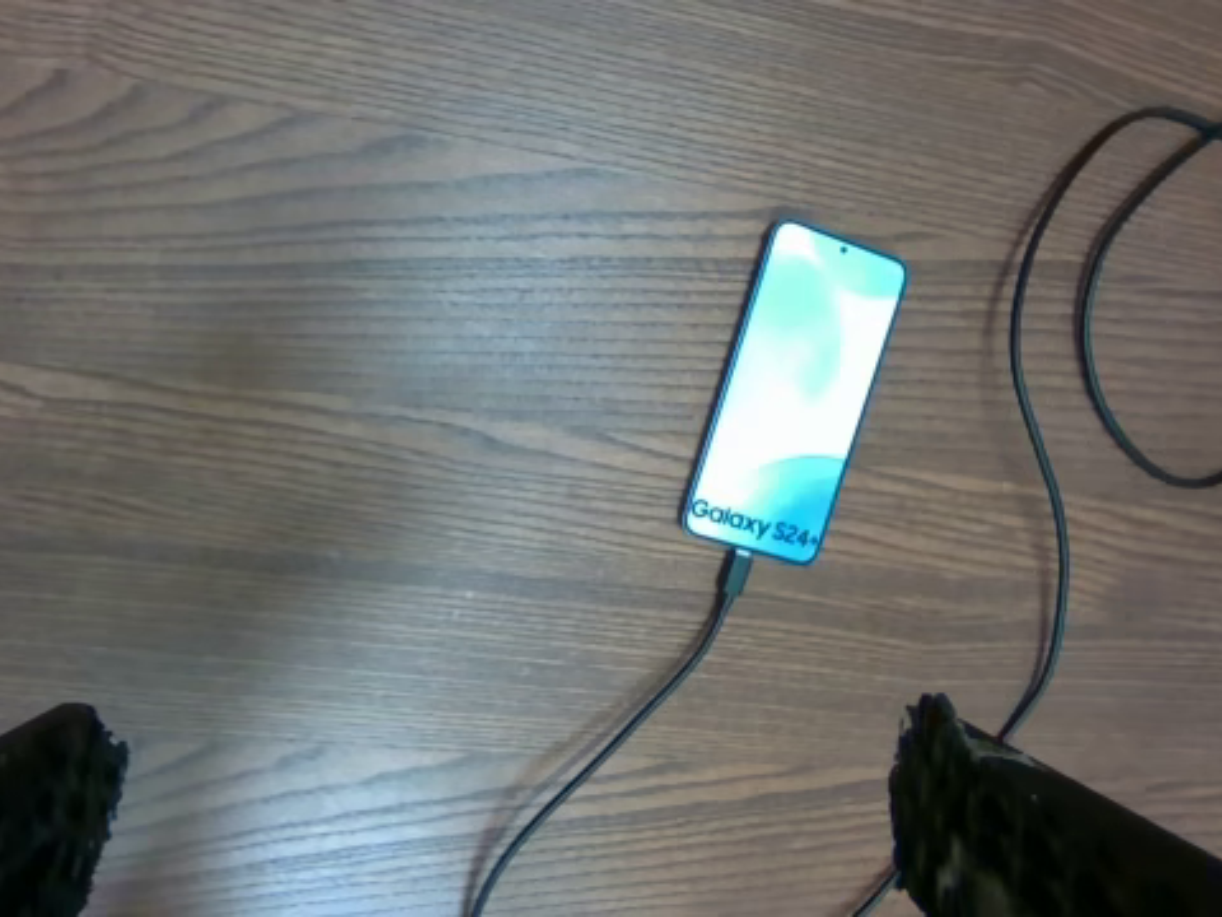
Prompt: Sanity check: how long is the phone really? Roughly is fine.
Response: About 0.16 metres

